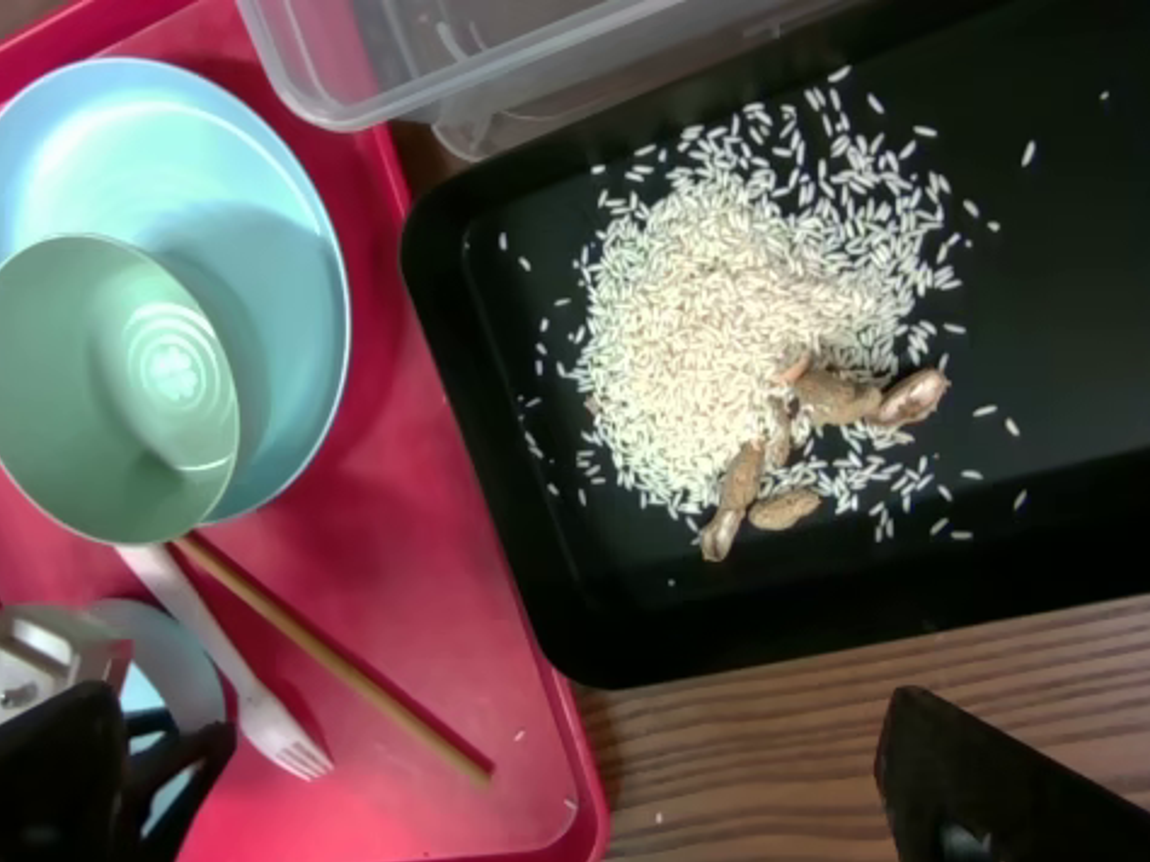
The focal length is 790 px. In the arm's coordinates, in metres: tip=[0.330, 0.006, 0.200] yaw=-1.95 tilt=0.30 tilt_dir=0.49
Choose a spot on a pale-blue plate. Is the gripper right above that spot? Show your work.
Pale-blue plate: pixel (129, 156)
Going straight down, the gripper lands at: (630, 401)
Error right in the picture ≈ -0.202 m
Error up in the picture ≈ 0.089 m
Picture right, in the arm's axes = (cos(yaw), sin(yaw)) = (cos(-1.95), sin(-1.95)) = (-0.370, -0.929)
Picture up, in the arm's axes = (-sin(yaw), cos(yaw)) = (0.929, -0.370)
Move = error right × picture right + error up × picture up = -0.202 × (-0.370, -0.929) + 0.089 × (0.929, -0.370) = (0.157, 0.155) m
New position = tip + move = (0.330, 0.006) + (0.157, 0.155) = (0.487, 0.161) m
Length of the move = √(0.157² + 0.155²) = 0.221 m
Lined up (within 0.02 m)? 0.221 ≥ 0.02, so no
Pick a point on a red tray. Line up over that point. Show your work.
Red tray: pixel (371, 546)
Going straight down, the gripper lands at: (630, 401)
Error right in the picture ≈ -0.106 m
Error up in the picture ≈ -0.070 m
Picture right, in the arm's axes = (cos(yaw), sin(yaw)) = (cos(-1.95), sin(-1.95)) = (-0.370, -0.929)
Picture up, in the arm's axes = (-sin(yaw), cos(yaw)) = (0.929, -0.370)
Move = error right × picture right + error up × picture up = -0.106 × (-0.370, -0.929) + (-0.070) × (0.929, -0.370) = (-0.026, 0.124) m
New position = tip + move = (0.330, 0.006) + (-0.026, 0.124) = (0.304, 0.130) m
Length of the move = √((-0.026)² + 0.124²) = 0.127 m
Lined up before moving (within 0.02 m)? 0.127 ≥ 0.02, so no
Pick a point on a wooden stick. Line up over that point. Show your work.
Wooden stick: pixel (199, 555)
Going straight down, the gripper lands at: (630, 401)
Error right in the picture ≈ -0.189 m
Error up in the picture ≈ -0.082 m
Picture right, in the arm's axes = (cos(yaw), sin(yaw)) = (cos(-1.95), sin(-1.95)) = (-0.370, -0.929)
Picture up, in the arm's axes = (-sin(yaw), cos(yaw)) = (0.929, -0.370)
Move = error right × picture right + error up × picture up = -0.189 × (-0.370, -0.929) + (-0.082) × (0.929, -0.370) = (-0.006, 0.206) m
New position = tip + move = (0.330, 0.006) + (-0.006, 0.206) = (0.324, 0.212) m
Length of the move = √((-0.006)² + 0.206²) = 0.206 m
Lined up before moving (within 0.02 m)? 0.206 ≥ 0.02, so no
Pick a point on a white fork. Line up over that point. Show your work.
White fork: pixel (274, 734)
Going straight down, the gripper lands at: (630, 401)
Error right in the picture ≈ -0.160 m
Error up in the picture ≈ -0.171 m
Picture right, in the arm's axes = (cos(yaw), sin(yaw)) = (cos(-1.95), sin(-1.95)) = (-0.370, -0.929)
Picture up, in the arm's axes = (-sin(yaw), cos(yaw)) = (0.929, -0.370)
Move = error right × picture right + error up × picture up = -0.160 × (-0.370, -0.929) + (-0.171) × (0.929, -0.370) = (-0.100, 0.212) m
New position = tip + move = (0.330, 0.006) + (-0.100, 0.212) = (0.230, 0.218) m
Length of the move = √((-0.100)² + 0.212²) = 0.234 m
Lined up before moving (within 0.02 m)? 0.234 ≥ 0.02, so no
